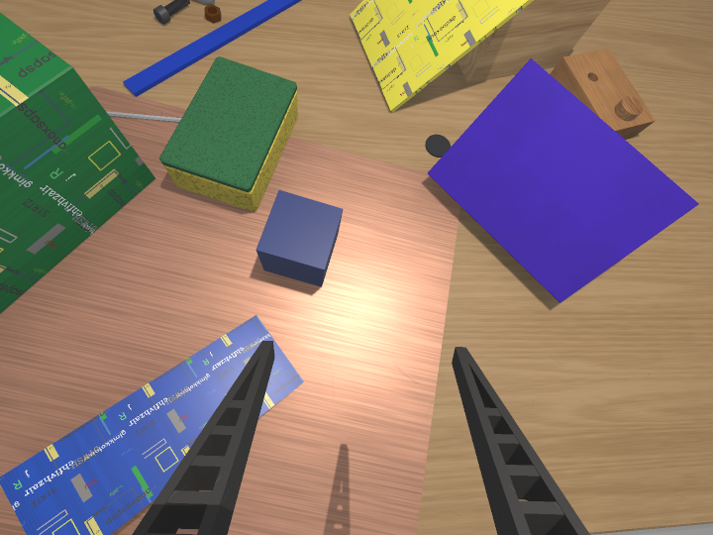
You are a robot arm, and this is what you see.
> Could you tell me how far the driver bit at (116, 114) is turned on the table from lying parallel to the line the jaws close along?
1 deg
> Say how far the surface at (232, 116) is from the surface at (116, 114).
10.5 centimeters
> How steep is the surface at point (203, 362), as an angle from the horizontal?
12 deg
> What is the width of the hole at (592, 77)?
1.0 centimeters
